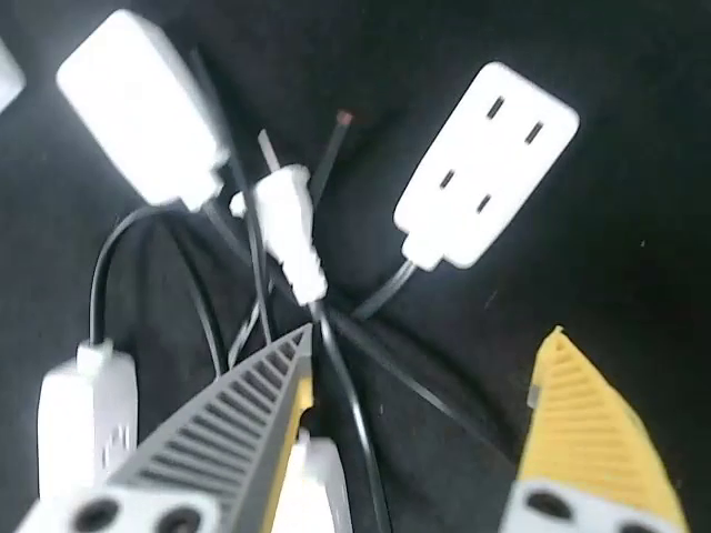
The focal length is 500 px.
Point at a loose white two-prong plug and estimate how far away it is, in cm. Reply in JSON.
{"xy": [282, 222], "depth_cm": 15.0}
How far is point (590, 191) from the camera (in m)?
0.150
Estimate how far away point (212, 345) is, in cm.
17.6
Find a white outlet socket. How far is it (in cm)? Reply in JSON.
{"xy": [483, 166], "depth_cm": 13.6}
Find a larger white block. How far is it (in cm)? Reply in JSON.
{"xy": [138, 106], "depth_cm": 14.5}
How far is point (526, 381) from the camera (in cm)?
16.5
